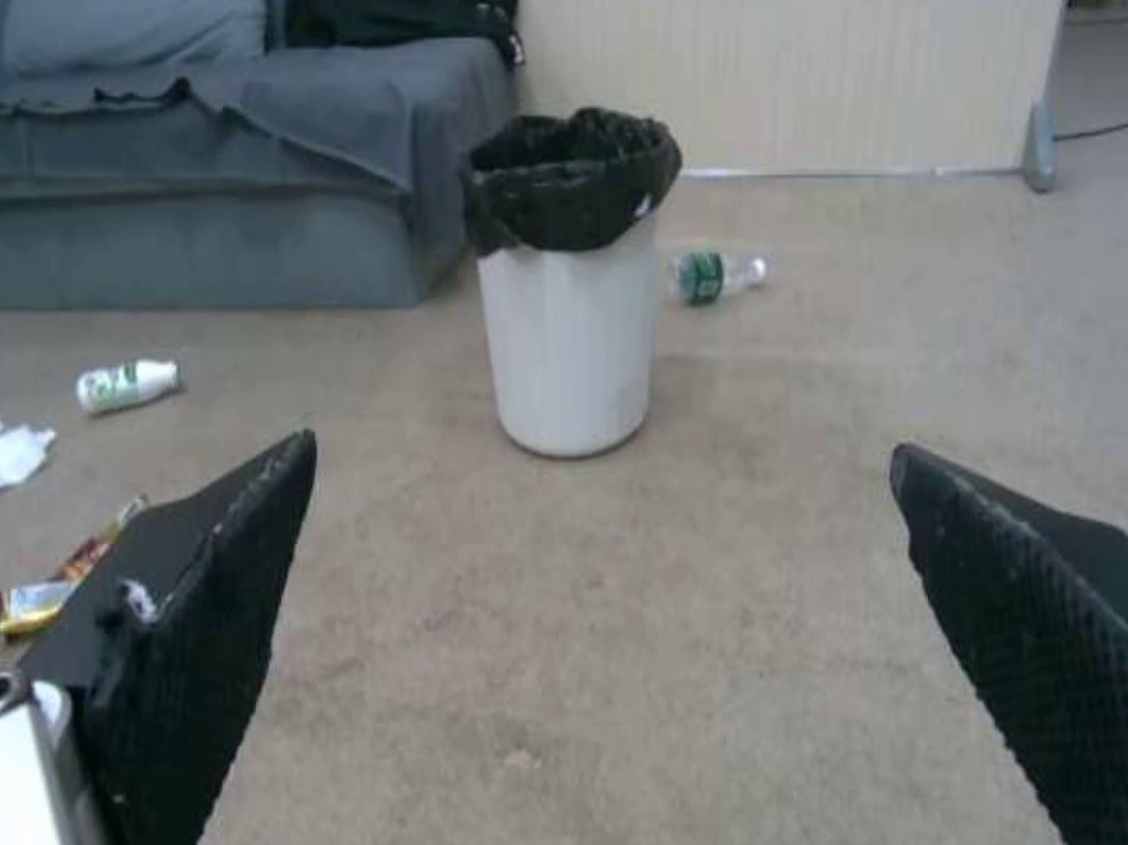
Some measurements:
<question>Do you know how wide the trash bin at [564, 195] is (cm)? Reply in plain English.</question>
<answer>The estimated width of the trash bin at [564, 195] is 21.2cm.</answer>
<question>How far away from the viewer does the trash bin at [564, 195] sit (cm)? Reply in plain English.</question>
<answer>Measured from the camera, the trash bin at [564, 195] is 69.0cm away.</answer>
